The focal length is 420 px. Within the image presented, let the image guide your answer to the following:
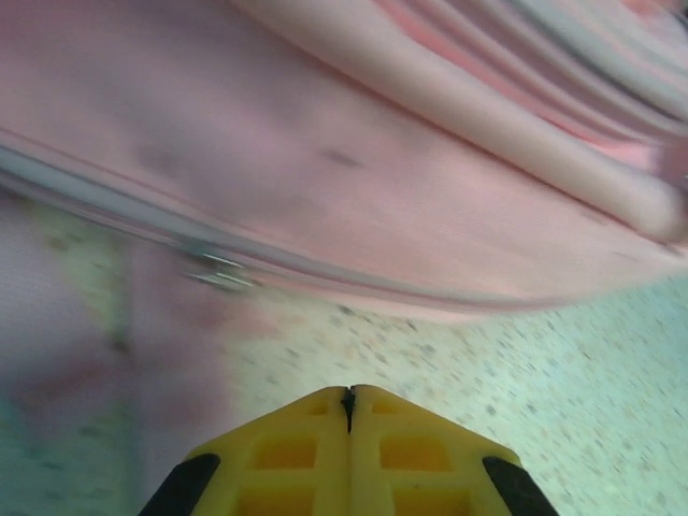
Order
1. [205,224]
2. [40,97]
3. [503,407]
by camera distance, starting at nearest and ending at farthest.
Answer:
1. [40,97]
2. [205,224]
3. [503,407]

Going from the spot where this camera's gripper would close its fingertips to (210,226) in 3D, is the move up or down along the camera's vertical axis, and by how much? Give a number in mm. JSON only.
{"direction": "up", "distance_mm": 43}

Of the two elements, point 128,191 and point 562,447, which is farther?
point 562,447

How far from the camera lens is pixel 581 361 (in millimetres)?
206

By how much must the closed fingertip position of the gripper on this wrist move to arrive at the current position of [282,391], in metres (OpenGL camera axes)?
(-0.021, -0.008, -0.039)

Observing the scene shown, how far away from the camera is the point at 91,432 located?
0.346ft

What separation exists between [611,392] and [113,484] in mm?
220

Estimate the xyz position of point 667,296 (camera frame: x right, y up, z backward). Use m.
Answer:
(0.212, -0.025, -0.272)

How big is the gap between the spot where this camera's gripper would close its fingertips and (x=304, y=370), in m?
0.05

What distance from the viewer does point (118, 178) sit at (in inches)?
4.21

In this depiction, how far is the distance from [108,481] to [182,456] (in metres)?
0.02

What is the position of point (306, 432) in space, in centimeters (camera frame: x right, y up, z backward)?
(-0.6, -3.0, -7.1)

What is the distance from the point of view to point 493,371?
0.18m

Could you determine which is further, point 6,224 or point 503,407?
point 503,407

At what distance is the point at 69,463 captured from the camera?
0.10m

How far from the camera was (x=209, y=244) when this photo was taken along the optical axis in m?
0.12

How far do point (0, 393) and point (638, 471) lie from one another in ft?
0.83

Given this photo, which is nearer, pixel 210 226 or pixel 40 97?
pixel 40 97

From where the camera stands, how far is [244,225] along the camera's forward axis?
0.392 ft

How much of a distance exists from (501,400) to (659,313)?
0.16 m

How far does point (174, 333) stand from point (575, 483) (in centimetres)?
17.4

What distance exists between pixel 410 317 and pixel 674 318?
213 mm

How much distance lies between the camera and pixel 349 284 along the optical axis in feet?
0.45

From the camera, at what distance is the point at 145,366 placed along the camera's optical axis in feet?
0.38

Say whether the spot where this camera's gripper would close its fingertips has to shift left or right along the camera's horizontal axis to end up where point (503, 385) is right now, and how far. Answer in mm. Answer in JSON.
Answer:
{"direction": "right", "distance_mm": 66}

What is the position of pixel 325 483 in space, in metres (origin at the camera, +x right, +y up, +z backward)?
(-0.003, -0.031, -0.056)

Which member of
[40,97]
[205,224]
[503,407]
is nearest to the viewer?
[40,97]
